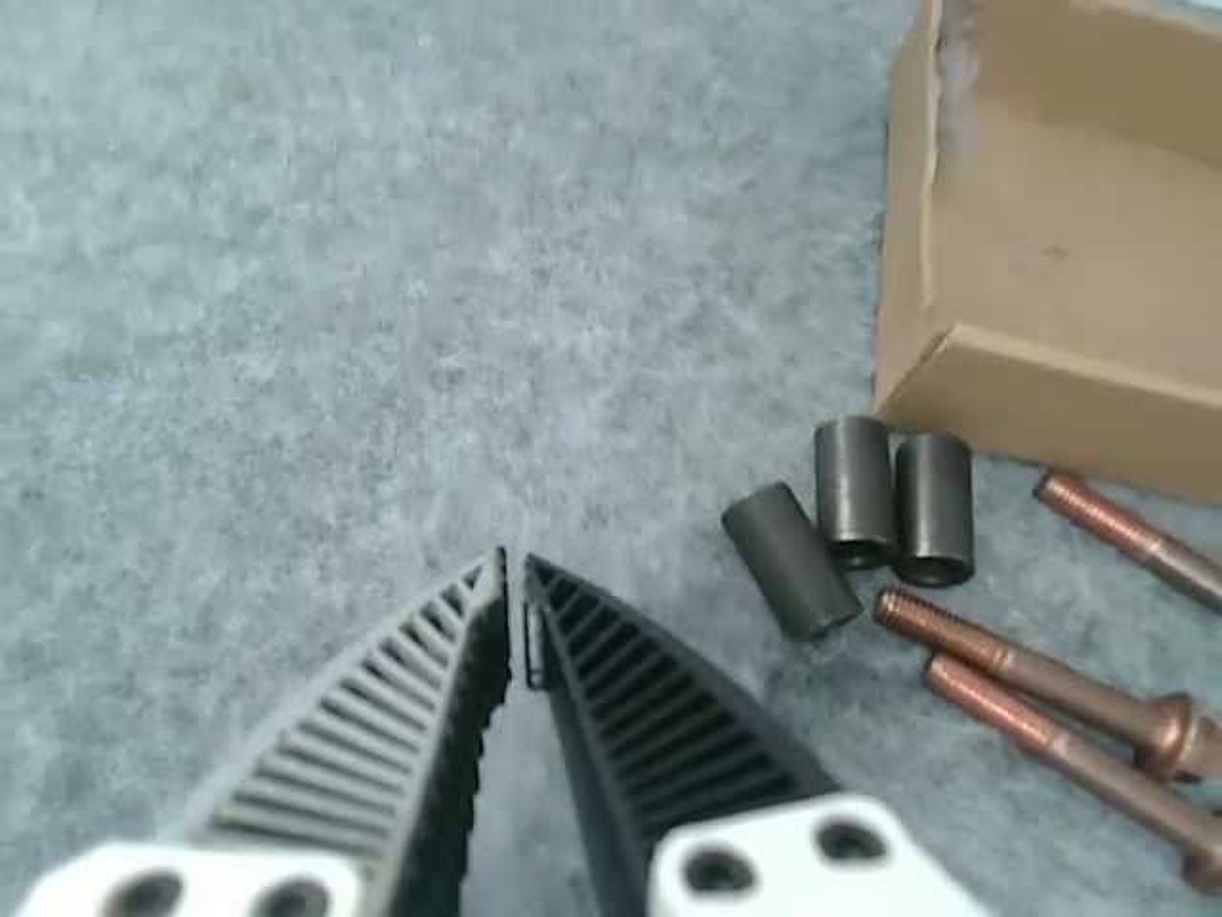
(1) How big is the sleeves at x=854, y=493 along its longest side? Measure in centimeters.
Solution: Around 3.4 centimeters, longest side.
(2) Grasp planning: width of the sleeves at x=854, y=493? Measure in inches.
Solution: About 0.7 inches.
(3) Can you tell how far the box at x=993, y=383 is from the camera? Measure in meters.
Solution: Its depth is about 0.193 meters.
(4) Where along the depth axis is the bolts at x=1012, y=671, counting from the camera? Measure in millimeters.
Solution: Depth: 181 millimeters.
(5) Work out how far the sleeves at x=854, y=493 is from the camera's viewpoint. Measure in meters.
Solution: Maybe 0.189 meters.
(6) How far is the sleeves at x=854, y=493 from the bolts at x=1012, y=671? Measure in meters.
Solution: Straight line: 0.048 meters.
